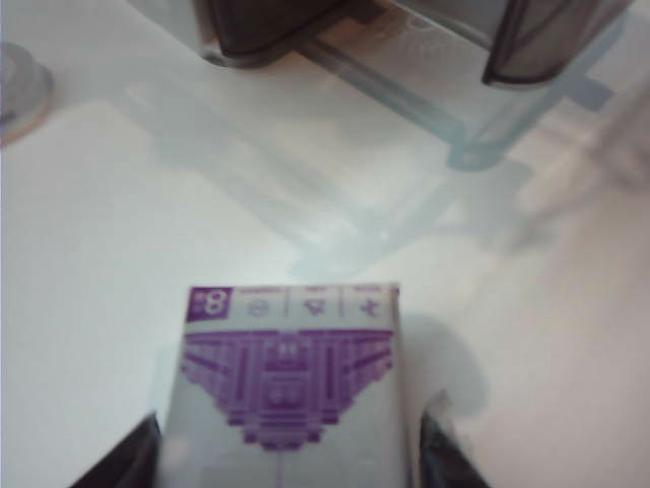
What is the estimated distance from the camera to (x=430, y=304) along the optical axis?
0.147 metres

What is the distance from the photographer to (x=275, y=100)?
0.198 m

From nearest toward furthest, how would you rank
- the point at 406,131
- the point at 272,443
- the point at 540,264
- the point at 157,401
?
the point at 272,443 → the point at 157,401 → the point at 540,264 → the point at 406,131

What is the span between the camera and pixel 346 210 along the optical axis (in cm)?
16.7

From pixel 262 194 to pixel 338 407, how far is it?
94mm

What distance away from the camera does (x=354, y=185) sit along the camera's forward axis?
0.173 m

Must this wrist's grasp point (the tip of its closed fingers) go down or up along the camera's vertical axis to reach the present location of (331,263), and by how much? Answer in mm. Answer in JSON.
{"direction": "up", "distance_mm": 32}

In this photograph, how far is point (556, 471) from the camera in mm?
122

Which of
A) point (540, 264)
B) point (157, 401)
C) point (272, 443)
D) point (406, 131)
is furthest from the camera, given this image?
point (406, 131)

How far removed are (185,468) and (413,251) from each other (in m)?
0.097

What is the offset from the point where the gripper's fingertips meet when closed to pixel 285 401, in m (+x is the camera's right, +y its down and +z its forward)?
(-0.001, -0.004, 0.004)

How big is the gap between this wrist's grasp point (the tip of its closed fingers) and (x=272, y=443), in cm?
0.4

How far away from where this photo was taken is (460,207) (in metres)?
0.168

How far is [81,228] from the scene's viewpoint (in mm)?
163

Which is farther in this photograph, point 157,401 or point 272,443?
point 157,401

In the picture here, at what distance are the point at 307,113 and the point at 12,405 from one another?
0.143 metres

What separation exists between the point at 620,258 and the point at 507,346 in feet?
0.176

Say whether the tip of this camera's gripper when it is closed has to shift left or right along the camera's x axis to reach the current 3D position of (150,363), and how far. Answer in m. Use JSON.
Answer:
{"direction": "left", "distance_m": 0.045}

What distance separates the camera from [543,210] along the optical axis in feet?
0.548

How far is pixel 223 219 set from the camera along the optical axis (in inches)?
6.49

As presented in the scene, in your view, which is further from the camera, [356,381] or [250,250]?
[250,250]

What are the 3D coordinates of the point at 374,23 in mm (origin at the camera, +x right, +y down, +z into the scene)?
(20, -109, 227)

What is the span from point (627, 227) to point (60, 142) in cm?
21.6

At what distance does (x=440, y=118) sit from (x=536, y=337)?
97 millimetres

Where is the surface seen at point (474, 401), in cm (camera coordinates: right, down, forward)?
(4.0, 4.4, 13.1)

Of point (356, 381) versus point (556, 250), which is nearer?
point (356, 381)

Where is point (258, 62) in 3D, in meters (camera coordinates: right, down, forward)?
(-0.034, -0.083, 0.211)
